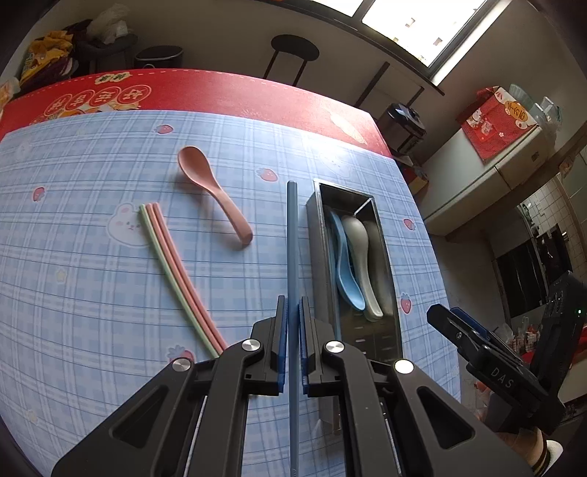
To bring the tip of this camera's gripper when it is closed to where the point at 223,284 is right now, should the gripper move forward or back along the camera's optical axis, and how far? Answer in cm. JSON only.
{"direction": "forward", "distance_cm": 8.7}

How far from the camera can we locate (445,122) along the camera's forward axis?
1.290m

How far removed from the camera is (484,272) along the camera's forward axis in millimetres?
1987

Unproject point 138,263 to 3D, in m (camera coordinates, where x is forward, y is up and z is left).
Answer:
(0.190, -0.019, 0.155)

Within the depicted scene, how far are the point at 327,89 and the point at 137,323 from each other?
143.1cm

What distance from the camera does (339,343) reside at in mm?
80

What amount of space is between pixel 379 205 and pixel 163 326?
0.363 m

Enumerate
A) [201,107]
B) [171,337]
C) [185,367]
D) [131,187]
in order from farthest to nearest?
1. [201,107]
2. [131,187]
3. [171,337]
4. [185,367]

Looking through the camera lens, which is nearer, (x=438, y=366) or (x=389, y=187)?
(x=438, y=366)

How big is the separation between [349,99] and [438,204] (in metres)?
0.999

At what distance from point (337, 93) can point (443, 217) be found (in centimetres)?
120.8

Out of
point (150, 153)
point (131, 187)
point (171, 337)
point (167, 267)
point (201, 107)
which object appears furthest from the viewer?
point (201, 107)

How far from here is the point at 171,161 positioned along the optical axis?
0.255m

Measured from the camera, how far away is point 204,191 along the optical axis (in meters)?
0.255

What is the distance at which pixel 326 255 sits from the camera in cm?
22.9

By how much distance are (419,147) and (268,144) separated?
1773mm

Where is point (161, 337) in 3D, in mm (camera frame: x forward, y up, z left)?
(170, -86, 120)

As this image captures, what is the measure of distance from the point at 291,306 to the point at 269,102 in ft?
1.423

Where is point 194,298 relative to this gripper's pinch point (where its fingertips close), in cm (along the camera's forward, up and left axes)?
(6.4, -1.6, 9.1)

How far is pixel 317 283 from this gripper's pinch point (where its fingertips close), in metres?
0.113

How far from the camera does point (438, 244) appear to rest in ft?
5.649

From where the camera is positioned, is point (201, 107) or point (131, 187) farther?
point (201, 107)

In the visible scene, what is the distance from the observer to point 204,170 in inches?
10.01

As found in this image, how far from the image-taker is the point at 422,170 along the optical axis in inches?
60.68

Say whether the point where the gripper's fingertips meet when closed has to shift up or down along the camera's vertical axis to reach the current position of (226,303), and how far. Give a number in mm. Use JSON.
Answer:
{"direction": "down", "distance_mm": 24}

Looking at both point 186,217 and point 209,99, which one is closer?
point 186,217

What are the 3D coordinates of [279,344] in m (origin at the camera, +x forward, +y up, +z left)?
(0.081, -0.039, 0.005)
